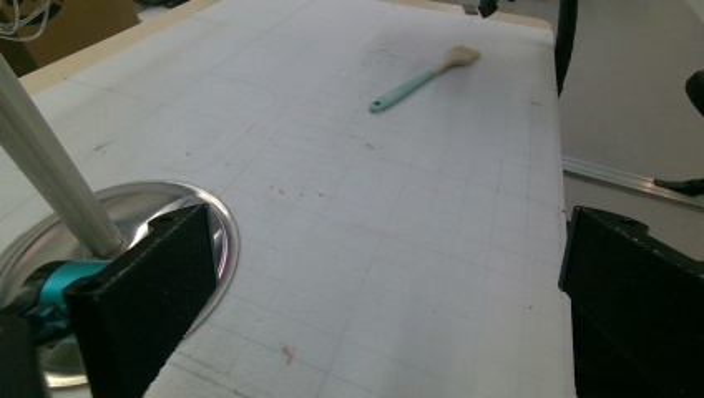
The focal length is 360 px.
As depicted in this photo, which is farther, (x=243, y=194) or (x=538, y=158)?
(x=538, y=158)

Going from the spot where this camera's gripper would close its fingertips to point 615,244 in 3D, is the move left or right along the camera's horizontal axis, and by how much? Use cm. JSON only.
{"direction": "right", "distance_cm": 4.6}

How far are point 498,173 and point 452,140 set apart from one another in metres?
0.054

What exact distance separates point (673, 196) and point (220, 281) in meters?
1.514

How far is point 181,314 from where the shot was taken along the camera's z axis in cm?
7.8

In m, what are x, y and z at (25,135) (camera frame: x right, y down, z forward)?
(-0.139, -0.027, 0.152)

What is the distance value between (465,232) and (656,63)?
2425 millimetres

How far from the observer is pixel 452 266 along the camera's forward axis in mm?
237

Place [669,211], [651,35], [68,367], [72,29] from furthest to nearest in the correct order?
[651,35] → [72,29] → [669,211] → [68,367]

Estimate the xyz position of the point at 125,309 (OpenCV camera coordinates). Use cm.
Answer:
(-3.8, 1.9, 6.0)

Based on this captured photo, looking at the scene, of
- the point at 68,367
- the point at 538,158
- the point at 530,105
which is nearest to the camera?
the point at 68,367

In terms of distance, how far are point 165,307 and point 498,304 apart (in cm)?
19.8

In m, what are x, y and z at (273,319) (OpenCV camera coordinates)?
(-0.046, 0.069, 0.207)

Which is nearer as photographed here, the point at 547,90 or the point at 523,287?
the point at 523,287

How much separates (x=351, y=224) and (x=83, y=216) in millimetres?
157

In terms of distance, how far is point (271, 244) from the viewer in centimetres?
24.3

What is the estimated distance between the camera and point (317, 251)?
9.48 inches

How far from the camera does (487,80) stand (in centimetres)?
41.6

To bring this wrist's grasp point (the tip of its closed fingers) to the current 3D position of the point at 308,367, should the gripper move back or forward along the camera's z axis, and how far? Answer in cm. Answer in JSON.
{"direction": "forward", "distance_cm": 7.5}

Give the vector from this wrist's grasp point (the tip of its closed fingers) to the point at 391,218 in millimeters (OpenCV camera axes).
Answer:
(18, 7, 150)

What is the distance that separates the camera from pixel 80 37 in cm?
142.0

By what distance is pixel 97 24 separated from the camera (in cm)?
146.6

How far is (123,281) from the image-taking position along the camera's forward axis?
6.0 centimetres

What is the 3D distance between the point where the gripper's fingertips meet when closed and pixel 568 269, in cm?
5.2

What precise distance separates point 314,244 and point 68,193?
137 mm

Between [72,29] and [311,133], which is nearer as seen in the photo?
[311,133]

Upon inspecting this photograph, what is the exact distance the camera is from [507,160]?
31.5 cm
